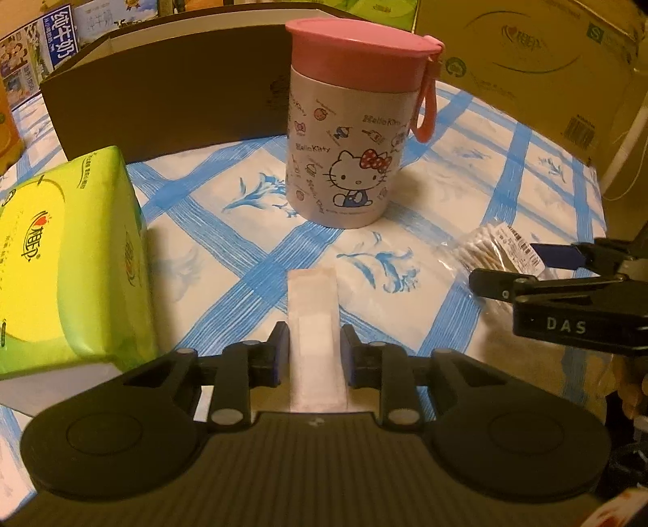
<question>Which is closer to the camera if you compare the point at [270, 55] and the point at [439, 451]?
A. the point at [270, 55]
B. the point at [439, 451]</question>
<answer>B</answer>
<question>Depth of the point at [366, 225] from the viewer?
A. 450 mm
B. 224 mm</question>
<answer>B</answer>
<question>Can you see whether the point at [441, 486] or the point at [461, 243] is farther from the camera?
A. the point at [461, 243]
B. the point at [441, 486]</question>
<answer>A</answer>
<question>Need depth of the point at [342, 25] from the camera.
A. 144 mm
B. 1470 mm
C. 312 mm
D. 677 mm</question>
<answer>A</answer>
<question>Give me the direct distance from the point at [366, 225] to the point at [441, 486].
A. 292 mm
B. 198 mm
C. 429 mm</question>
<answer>B</answer>
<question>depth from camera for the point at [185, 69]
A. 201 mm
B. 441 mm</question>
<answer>A</answer>
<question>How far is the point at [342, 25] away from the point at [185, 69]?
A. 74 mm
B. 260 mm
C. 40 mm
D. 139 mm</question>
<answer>D</answer>
